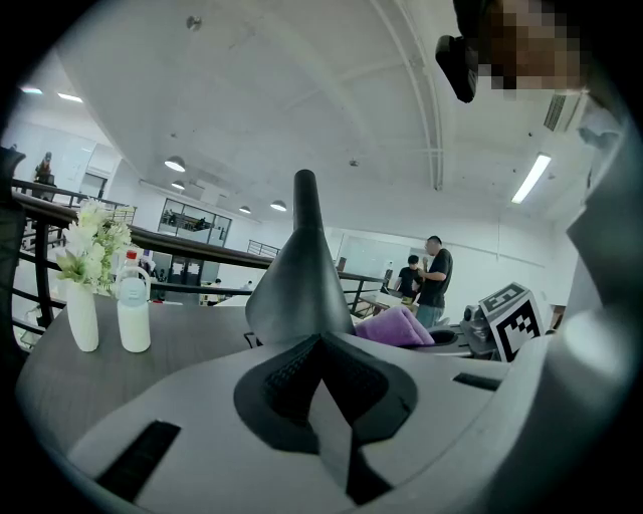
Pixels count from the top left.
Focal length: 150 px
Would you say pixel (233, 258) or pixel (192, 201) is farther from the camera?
pixel (192, 201)

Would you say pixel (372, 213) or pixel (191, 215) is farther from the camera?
pixel (191, 215)

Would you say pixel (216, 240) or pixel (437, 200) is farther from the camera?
pixel (216, 240)

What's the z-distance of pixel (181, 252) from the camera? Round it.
0.5m

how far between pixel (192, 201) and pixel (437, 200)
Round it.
7.9m

